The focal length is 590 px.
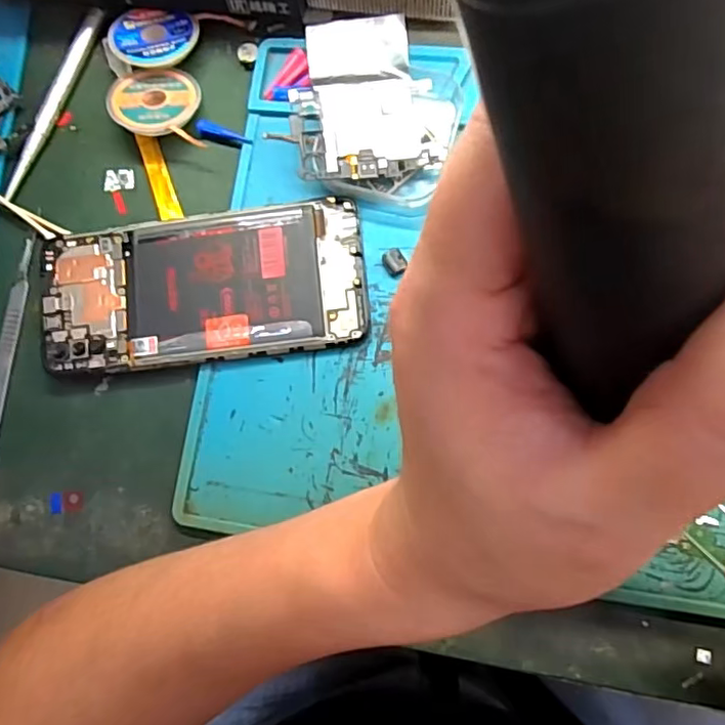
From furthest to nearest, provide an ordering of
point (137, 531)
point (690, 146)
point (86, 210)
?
point (86, 210), point (137, 531), point (690, 146)

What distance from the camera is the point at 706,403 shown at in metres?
0.084

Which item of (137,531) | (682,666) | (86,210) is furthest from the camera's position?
(86,210)

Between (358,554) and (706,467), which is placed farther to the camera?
(358,554)

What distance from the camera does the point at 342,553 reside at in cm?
16.5

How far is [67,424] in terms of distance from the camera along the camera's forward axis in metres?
0.285

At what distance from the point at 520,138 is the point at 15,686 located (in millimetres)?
251

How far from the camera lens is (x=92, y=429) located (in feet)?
0.931

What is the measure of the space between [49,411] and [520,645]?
9.61 inches

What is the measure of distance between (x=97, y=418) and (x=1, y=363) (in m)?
0.061

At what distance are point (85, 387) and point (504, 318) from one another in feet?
0.799

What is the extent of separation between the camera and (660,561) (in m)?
0.247

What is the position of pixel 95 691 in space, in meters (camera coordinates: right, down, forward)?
(-0.094, 0.117, 0.201)

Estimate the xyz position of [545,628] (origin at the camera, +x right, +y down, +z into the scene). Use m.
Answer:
(0.078, 0.114, 0.248)

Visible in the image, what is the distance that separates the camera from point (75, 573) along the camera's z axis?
27.3cm

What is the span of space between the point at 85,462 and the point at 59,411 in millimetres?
28

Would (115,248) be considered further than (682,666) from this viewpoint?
Yes

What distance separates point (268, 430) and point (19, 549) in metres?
0.135

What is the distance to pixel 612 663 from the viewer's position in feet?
0.792

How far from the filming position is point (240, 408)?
0.914 feet

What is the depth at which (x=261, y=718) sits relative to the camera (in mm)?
472

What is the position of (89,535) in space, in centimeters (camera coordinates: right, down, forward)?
(-13.0, 8.3, 27.5)
